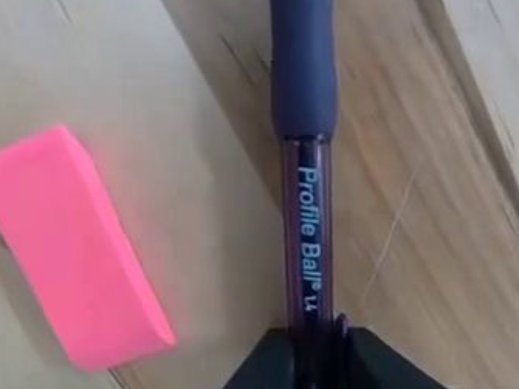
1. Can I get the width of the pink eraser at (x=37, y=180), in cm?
About 1.9 cm.
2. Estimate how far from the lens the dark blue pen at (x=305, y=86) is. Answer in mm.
About 76 mm.
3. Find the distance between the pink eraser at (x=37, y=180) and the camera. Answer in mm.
About 86 mm.
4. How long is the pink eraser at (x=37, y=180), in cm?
About 4.3 cm.
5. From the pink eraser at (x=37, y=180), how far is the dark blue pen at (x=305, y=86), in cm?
About 4.8 cm.
